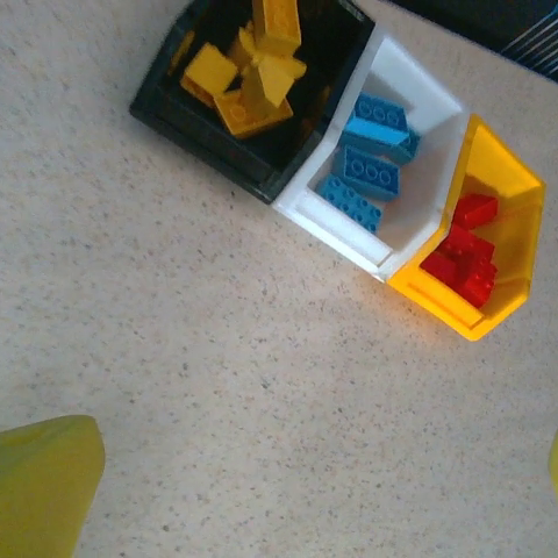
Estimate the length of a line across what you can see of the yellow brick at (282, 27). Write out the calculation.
Physical size ~ 3.6 cm
Endpoints: (255, 27), (299, 27)
Size in pixels = 299 - 255 = 44 px
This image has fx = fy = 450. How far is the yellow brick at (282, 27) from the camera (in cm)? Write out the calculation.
Distance from the camera = focal length * physical size / size in pixels = 450 * 3.6 / 44 = 36.8 cm
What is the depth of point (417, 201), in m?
0.41
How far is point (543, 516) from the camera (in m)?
0.48
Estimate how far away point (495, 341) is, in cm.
50.1
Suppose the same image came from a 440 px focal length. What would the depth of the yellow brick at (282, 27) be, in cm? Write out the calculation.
Distance from the camera = focal length * physical size / size in pixels = 440 * 3.6 / 44 = 36.0 cm
